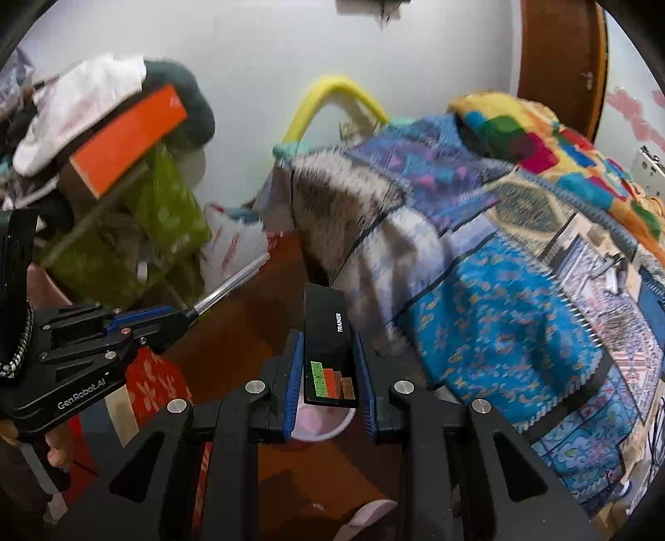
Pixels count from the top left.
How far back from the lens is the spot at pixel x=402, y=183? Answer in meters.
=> 0.341 m
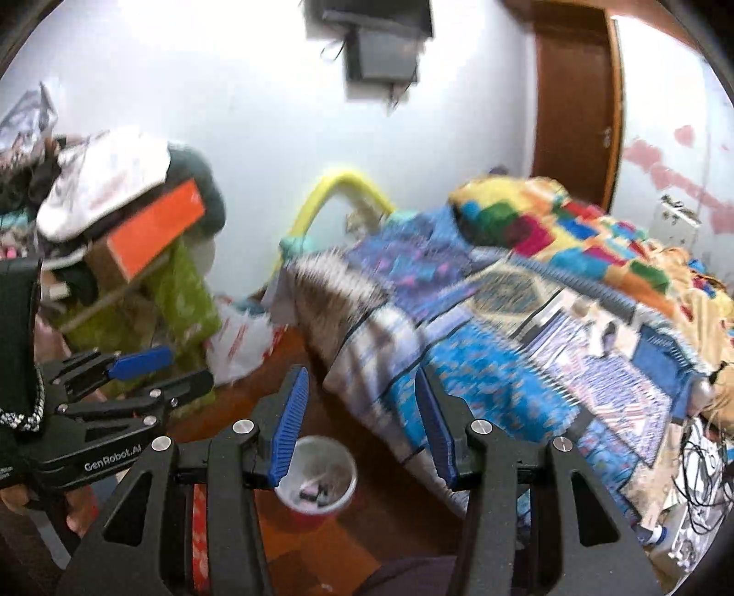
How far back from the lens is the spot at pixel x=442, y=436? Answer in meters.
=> 0.077 m
